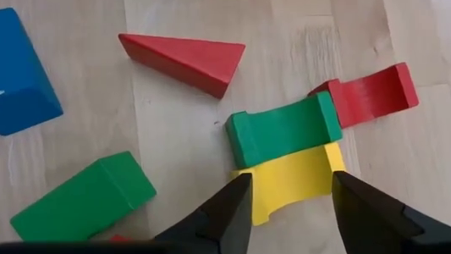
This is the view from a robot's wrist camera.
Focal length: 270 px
Given the red wedge and the green arch at [283, 134], the object more distant from the gripper's fingertips is the red wedge.
Considering the yellow arch block at [287, 185] and the green bar, the object closer to the gripper's fingertips is the yellow arch block.
If the robot picked up the red arch at [370, 96], it would carry it to the green bar by moving it to the left in the frame.
In image terms, the vertical direction the yellow arch block at [287, 185] must move to reach the red arch at [370, 96] is up.
